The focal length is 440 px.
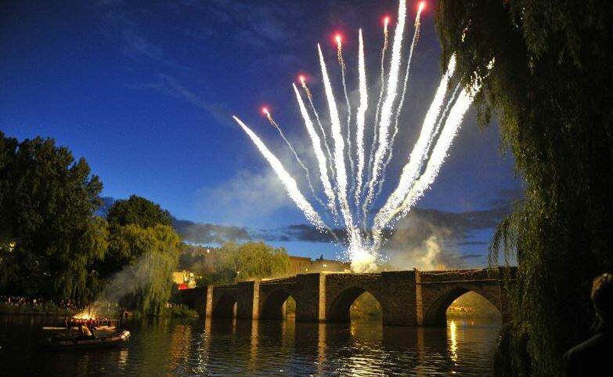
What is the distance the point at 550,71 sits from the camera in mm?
7723

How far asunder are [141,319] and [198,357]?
29.7 meters

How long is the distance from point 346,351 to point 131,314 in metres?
36.0

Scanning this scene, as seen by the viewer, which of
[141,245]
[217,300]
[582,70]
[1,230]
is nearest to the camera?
[582,70]

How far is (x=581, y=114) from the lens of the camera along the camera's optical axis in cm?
711

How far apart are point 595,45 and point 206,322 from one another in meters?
47.7

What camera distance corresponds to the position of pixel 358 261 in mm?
47219

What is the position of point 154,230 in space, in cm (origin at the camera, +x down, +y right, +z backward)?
(495, -1810, -5216)

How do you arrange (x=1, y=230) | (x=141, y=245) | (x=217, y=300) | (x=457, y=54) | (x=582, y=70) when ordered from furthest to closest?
(x=217, y=300), (x=141, y=245), (x=1, y=230), (x=457, y=54), (x=582, y=70)

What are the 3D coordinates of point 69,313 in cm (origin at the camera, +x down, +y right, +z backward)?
(1436, -2719, -5016)

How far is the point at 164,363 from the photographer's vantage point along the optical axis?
59.7 ft

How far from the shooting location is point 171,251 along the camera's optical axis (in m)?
51.1

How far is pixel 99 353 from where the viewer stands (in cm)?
2098

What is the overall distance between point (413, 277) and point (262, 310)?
2454cm

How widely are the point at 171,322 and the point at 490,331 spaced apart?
3017cm

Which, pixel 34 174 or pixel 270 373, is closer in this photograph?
pixel 270 373

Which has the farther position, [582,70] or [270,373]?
[270,373]

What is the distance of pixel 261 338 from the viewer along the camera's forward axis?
3000 centimetres

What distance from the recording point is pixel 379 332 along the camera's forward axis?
3494 cm

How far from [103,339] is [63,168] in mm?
23753

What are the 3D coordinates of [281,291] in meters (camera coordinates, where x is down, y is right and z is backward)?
(12.74, -3.11, -54.34)

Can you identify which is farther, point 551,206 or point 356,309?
point 356,309

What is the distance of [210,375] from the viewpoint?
1567 centimetres
